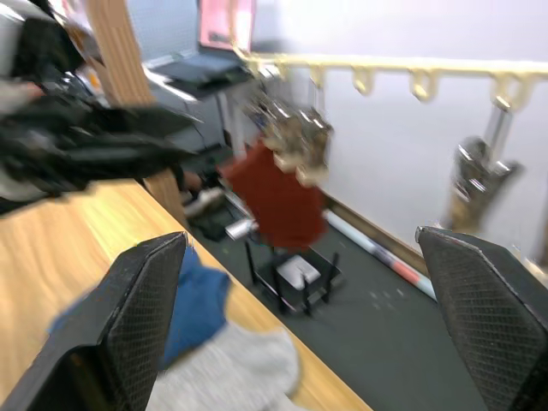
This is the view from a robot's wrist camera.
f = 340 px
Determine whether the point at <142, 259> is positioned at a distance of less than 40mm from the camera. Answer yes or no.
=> no
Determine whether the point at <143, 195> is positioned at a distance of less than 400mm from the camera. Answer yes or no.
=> no
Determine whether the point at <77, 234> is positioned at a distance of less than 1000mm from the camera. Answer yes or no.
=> yes
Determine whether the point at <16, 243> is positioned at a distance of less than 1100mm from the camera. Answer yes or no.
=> yes
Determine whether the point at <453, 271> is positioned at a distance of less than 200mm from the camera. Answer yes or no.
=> yes
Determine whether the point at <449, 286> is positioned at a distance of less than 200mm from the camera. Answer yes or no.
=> yes
